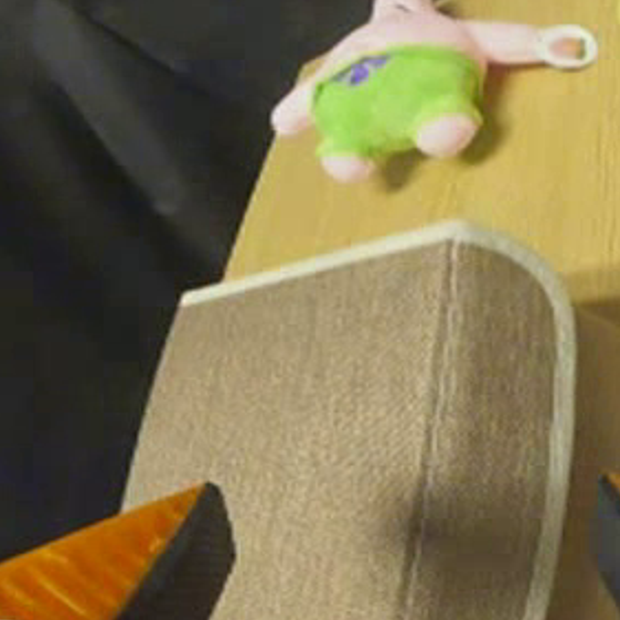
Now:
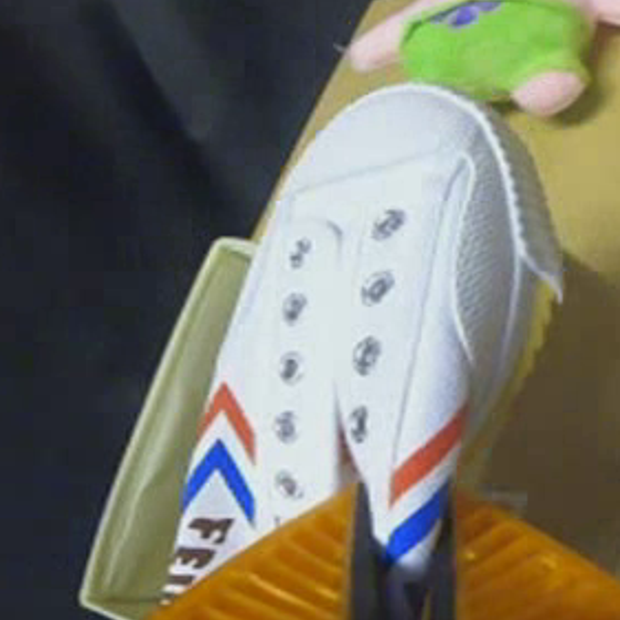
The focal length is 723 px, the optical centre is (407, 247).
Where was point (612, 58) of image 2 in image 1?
[508, 95]
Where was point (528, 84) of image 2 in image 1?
[424, 131]
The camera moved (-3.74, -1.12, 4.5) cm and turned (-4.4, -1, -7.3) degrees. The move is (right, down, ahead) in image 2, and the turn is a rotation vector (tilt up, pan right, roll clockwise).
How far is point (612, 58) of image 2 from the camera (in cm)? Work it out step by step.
Match in image 1: (508, 95)
Lens distortion: too large to triangulate
Estimated depth ≈ 48.3 cm
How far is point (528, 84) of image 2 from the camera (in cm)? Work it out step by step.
Match in image 1: (424, 131)
Lens distortion: too large to triangulate
Estimated depth ≈ 45.3 cm
